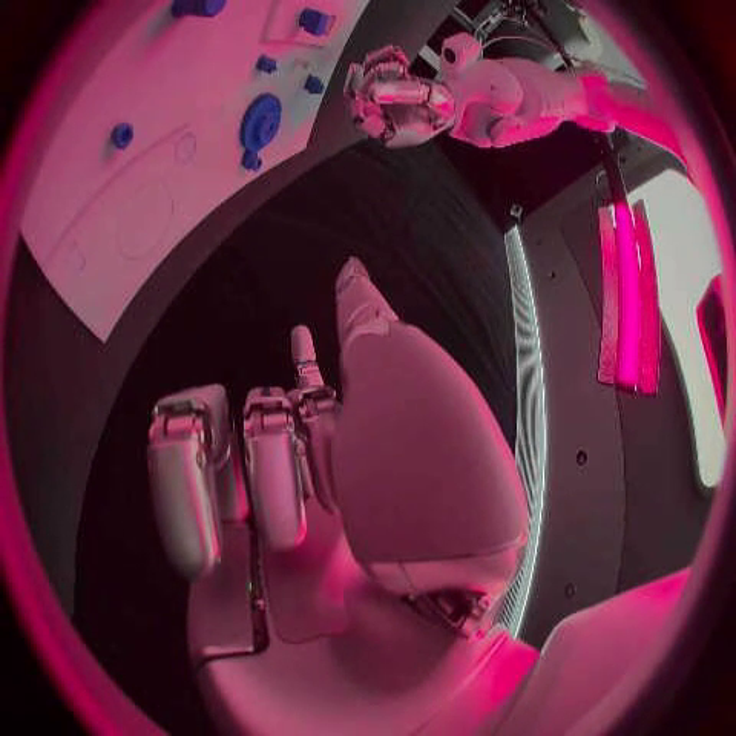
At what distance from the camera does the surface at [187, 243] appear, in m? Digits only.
0.194
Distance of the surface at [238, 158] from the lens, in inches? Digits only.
7.0
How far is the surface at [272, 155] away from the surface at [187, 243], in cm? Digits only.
16.3
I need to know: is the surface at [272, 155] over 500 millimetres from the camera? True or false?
false
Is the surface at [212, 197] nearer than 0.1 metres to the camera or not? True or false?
false
